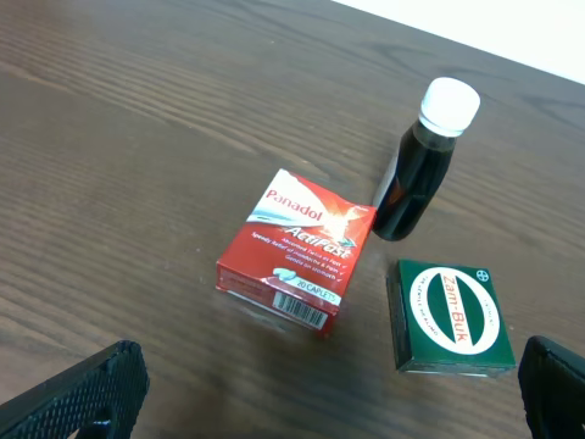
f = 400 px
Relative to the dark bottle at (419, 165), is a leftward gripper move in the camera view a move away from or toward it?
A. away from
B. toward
A
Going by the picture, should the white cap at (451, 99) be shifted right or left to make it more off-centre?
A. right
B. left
A
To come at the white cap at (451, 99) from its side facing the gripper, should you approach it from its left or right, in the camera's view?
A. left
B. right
A
